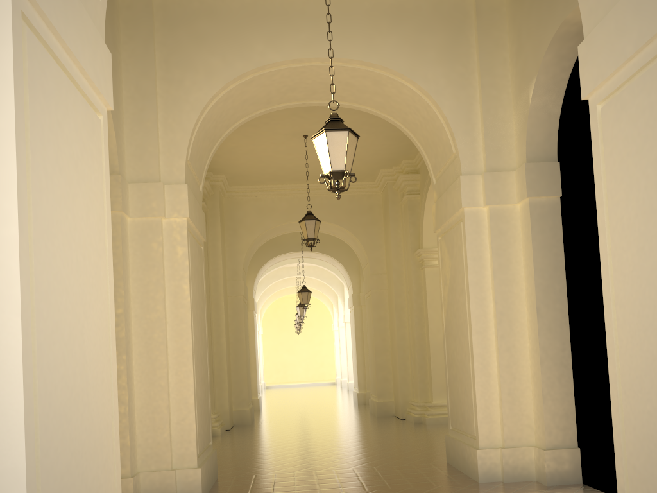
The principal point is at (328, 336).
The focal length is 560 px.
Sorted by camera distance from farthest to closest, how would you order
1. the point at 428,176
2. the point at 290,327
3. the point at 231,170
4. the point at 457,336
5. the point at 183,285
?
the point at 290,327 → the point at 231,170 → the point at 428,176 → the point at 457,336 → the point at 183,285

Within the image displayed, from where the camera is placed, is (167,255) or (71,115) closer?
(71,115)

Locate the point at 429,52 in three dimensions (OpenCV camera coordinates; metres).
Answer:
(1.34, -3.77, 7.46)

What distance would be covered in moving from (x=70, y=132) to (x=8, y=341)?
143 cm

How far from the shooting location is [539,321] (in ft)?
22.9

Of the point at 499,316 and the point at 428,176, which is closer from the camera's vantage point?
the point at 499,316

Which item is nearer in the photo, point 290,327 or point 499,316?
point 499,316

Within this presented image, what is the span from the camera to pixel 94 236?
3.65m

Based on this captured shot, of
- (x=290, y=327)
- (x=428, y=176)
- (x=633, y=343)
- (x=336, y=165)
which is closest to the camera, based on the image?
(x=633, y=343)

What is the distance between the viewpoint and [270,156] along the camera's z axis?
13.5 m

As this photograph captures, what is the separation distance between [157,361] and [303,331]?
35.4 meters

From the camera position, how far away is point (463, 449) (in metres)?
7.78

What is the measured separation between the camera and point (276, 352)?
42.1 m

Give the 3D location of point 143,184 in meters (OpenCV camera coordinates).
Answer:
(-2.30, -1.89, 6.99)

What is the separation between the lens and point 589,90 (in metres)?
4.21

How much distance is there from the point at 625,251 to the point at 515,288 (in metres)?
3.38

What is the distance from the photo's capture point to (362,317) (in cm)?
2034

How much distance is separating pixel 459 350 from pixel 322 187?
9.22 meters

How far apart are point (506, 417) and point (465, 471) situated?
1.06 m

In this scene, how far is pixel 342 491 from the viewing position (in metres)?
7.14

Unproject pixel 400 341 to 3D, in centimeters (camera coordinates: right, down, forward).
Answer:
(191, 15, 1484)

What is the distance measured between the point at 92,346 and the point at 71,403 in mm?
486

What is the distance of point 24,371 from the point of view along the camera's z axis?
2591 mm
